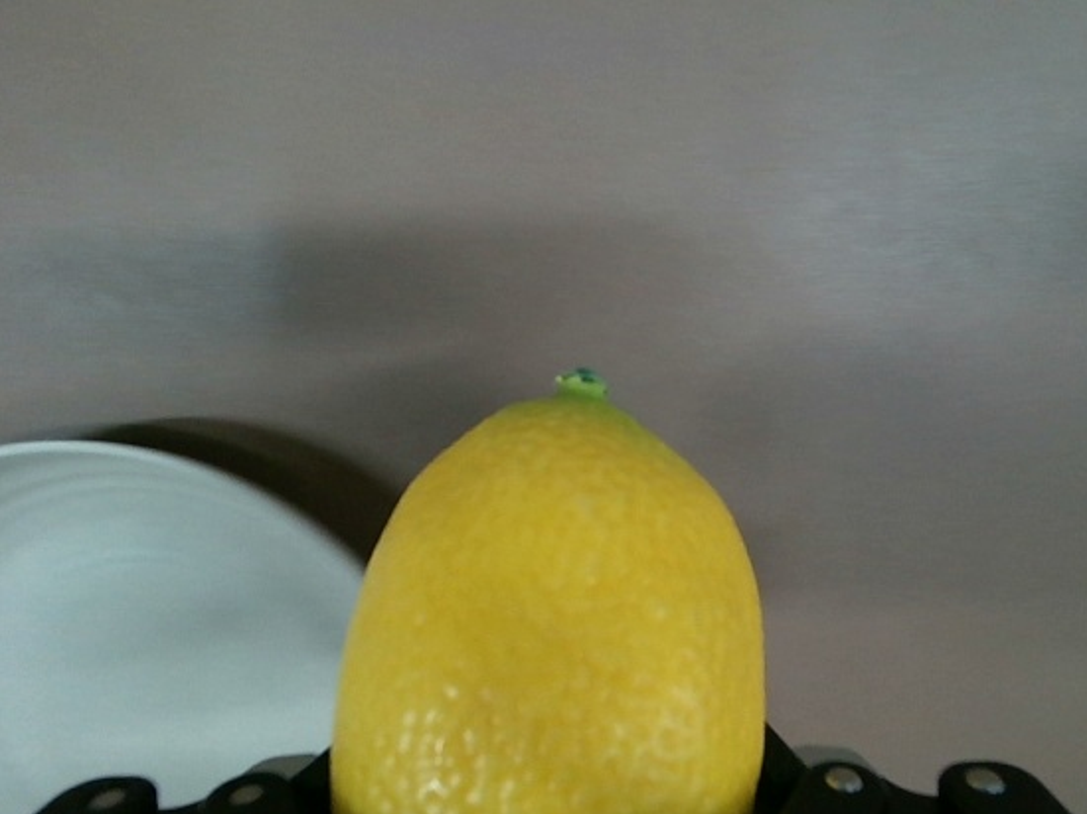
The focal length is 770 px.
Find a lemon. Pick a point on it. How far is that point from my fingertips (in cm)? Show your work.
Where the fingertips would meet: pixel (571, 690), depth ≈ 16.4 cm
Lemon: pixel (552, 700), depth ≈ 9.5 cm
Ahead = object depth − fingertip depth = 9.5 − 16.4 = -6.9 cm
Right of the fingertips ≈ 0.2 cm
Down from the fingertips ≈ -2.4 cm
Straight-line distance = √(ahead² + right² + down²) = √((-6.9)² + 0.2² + (-2.4)²) = 7.3 cm
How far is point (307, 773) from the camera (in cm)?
11.7
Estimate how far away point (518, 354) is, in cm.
20.0
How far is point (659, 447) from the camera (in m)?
0.122
